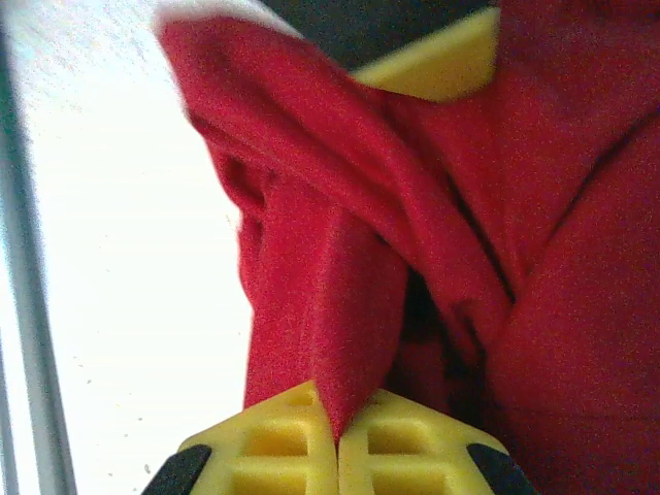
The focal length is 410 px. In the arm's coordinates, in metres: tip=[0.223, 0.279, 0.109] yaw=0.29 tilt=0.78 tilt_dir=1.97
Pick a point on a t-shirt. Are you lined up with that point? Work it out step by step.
T-shirt: pixel (330, 278)
Where the gripper would land, going straight down: (359, 393)
Gap right in the picture ~ -0.001 m
Gap up in the picture ~ 0.027 m
Picture right, in the arm's axes = (cos(yaw), sin(yaw)) = (cos(0.29), sin(0.29)) = (0.958, 0.286)
Picture up, in the arm's axes = (-sin(yaw), cos(yaw)) = (-0.286, 0.958)
Move = gap right * picture right + gap up * picture up = -0.001 * (0.958, 0.286) + 0.027 * (-0.286, 0.958) = (-0.009, 0.026) m
New position = tip + move = (0.223, 0.279) + (-0.009, 0.026) = (0.214, 0.305) m
Distance to move = sqrt((-0.009)**2 + 0.026**2) = 0.028 m
Lined up (within 0.02 m)? 0.028 >= 0.02, so no
